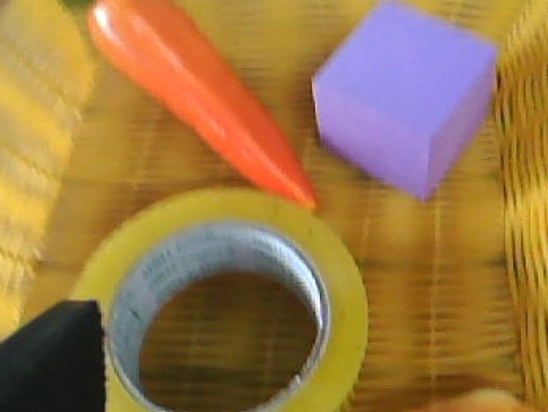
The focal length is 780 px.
From the viewpoint of this photo, point column 292, row 330 is 34 cm away.
Relative to point column 353, row 80, point column 213, row 183 is further back by 5 cm.
The nearer to the camera, of point column 24, row 331 and point column 382, row 140, is point column 24, row 331.
